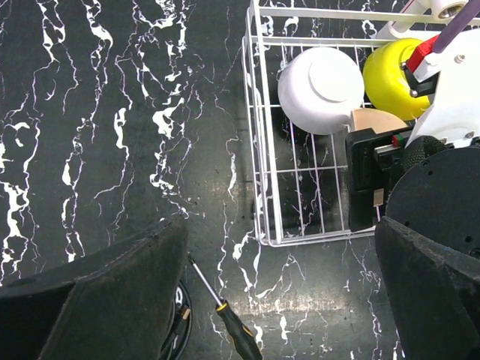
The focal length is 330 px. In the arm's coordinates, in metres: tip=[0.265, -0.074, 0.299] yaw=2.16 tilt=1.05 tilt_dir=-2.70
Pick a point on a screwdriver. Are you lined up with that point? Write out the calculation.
Screwdriver: pixel (241, 337)
Spot straight below the gripper: (226, 228)
Gap right in the image ≈ 0.021 m
Gap up in the image ≈ -0.129 m
Image right, in the arm's axes = (cos(yaw), sin(yaw)) = (cos(2.16), sin(2.16)) = (-0.556, 0.831)
Image up, in the arm's axes = (-sin(yaw), cos(yaw)) = (-0.831, -0.556)
Move = gap right * image right + gap up * image up = 0.021 * (-0.556, 0.831) + (-0.129) * (-0.831, -0.556) = (0.096, 0.089) m
Goal = tip + move = (0.265, -0.074) + (0.096, 0.089) = (0.361, 0.015) m
Length of the move = sqrt(0.096^2 + 0.089^2) = 0.131 m
Lined up (within 0.02 m)? 0.131 >= 0.02, so no
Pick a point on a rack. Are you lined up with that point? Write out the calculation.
Rack: pixel (299, 164)
Spot straight below the gripper: (226, 228)
Gap right in the image ≈ 0.099 m
Gap up in the image ≈ 0.090 m
Image right, in the arm's axes = (cos(yaw), sin(yaw)) = (cos(2.16), sin(2.16)) = (-0.556, 0.831)
Image up, in the arm's axes = (-sin(yaw), cos(yaw)) = (-0.831, -0.556)
Move = gap right * image right + gap up * image up = 0.099 * (-0.556, 0.831) + 0.090 * (-0.831, -0.556) = (-0.130, 0.032) m
Goal = tip + move = (0.265, -0.074) + (-0.130, 0.032) = (0.135, -0.042) m
Length of the move = sqrt((-0.130)^2 + 0.032^2) = 0.134 m
Lined up (within 0.02 m)? 0.134 >= 0.02, so no
